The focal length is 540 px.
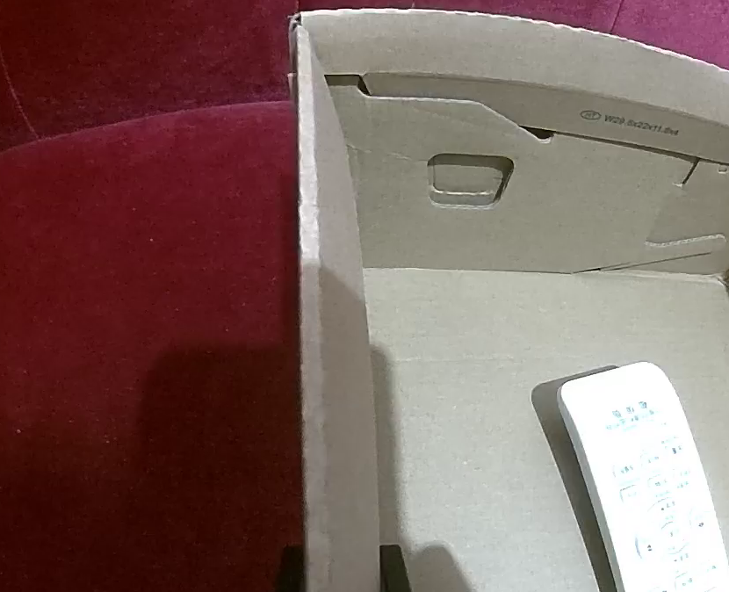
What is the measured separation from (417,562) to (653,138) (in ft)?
0.561

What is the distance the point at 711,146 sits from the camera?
17.0cm

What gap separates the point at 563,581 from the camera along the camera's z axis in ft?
0.524

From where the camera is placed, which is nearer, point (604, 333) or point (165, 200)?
point (604, 333)

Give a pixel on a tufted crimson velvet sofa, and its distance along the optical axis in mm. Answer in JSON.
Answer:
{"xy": [38, 388], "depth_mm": 198}

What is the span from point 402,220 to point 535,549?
130mm

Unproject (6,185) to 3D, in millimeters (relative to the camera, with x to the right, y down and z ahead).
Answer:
(-220, -83, 286)

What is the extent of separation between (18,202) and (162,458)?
200mm

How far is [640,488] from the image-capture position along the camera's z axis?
0.514ft

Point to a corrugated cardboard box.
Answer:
[335,310]

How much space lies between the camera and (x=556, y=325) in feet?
0.719

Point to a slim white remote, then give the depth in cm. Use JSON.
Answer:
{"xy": [652, 530], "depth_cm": 15.0}

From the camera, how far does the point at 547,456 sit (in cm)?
18.6

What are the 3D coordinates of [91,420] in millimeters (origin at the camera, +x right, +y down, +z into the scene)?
(-107, 45, 190)

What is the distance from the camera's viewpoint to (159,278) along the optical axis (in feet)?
0.766

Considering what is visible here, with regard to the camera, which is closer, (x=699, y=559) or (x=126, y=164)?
(x=699, y=559)

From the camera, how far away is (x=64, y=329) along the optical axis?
21.7cm

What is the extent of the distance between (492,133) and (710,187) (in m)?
0.100

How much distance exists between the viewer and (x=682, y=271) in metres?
0.238

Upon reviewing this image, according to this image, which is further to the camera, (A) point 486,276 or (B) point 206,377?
(A) point 486,276
